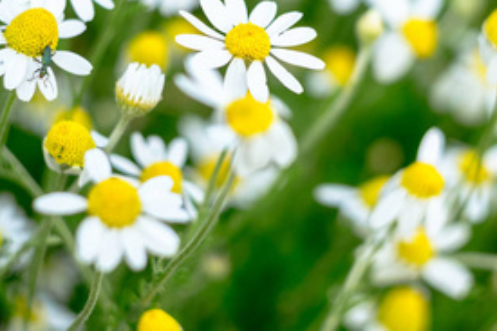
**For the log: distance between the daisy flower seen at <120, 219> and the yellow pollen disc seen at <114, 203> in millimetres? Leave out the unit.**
3

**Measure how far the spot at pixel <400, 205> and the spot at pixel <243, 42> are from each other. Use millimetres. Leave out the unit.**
58

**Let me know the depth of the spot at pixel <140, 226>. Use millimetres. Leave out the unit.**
250

